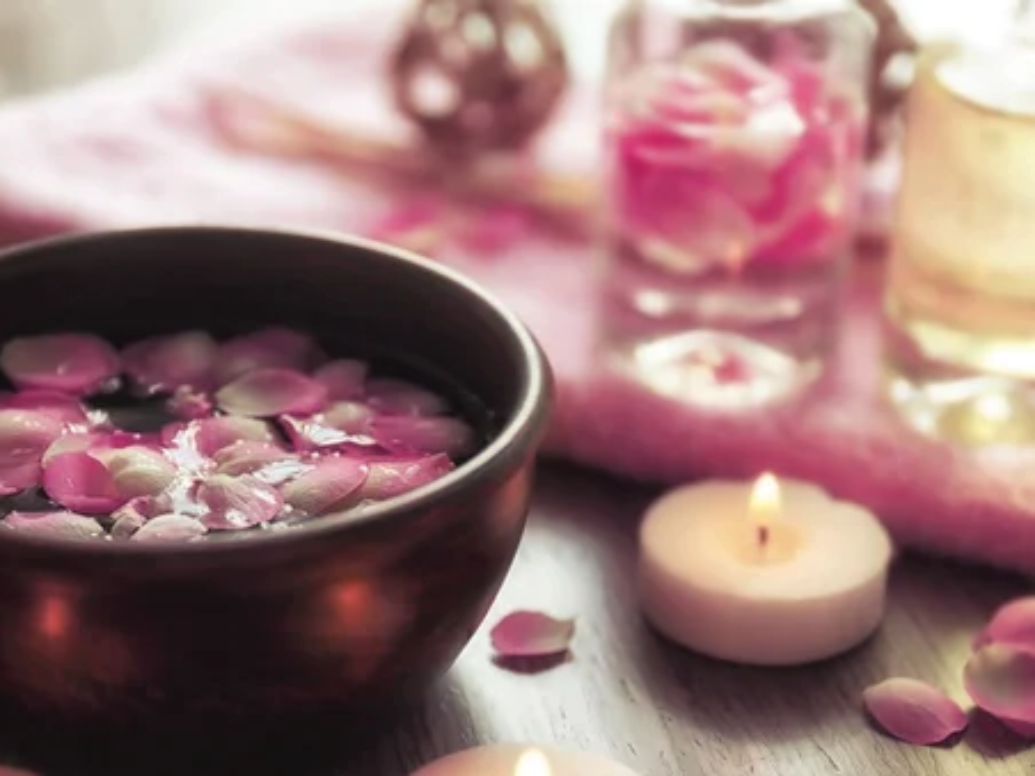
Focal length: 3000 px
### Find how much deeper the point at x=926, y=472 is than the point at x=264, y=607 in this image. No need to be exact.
about 10 cm

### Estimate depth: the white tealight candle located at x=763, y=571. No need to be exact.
about 48 cm

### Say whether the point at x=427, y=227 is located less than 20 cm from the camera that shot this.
no

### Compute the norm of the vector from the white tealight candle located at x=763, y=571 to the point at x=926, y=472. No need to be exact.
about 4 cm

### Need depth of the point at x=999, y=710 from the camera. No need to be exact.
about 46 cm

